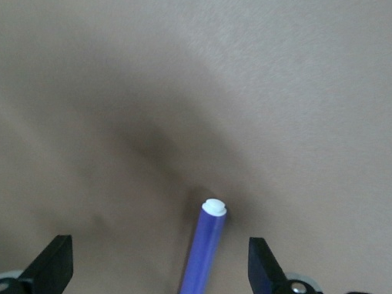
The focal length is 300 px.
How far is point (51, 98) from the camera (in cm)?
17.8
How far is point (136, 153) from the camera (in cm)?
18.3
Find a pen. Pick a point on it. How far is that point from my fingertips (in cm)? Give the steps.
Where the fingertips would meet: pixel (161, 243), depth ~ 16.4 cm
Pen: pixel (202, 263), depth ~ 18.1 cm
Forward = object depth - fingertip depth = 18.1 - 16.4 = 1.7 cm
Right of the fingertips ~ 2.4 cm
Down from the fingertips ~ 1.8 cm
Distance = sqrt(forward**2 + right**2 + down**2) = sqrt(1.7**2 + 2.4**2 + 1.8**2) = 3.4 cm
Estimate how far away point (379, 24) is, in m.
0.16
